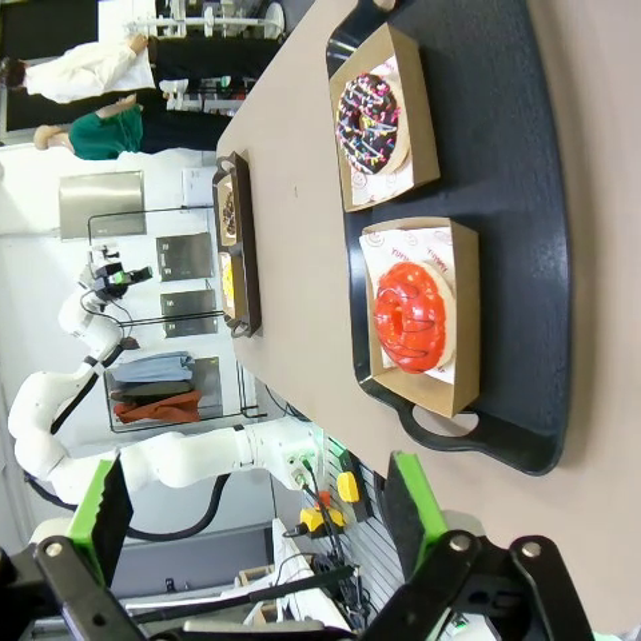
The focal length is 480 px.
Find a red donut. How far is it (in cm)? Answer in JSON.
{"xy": [414, 303], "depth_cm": 35.0}
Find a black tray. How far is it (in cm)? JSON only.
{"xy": [498, 187], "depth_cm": 29.1}
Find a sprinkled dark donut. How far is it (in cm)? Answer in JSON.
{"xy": [367, 110], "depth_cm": 37.3}
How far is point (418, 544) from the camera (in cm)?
10.3
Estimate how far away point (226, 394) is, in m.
4.446
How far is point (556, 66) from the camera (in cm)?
21.8
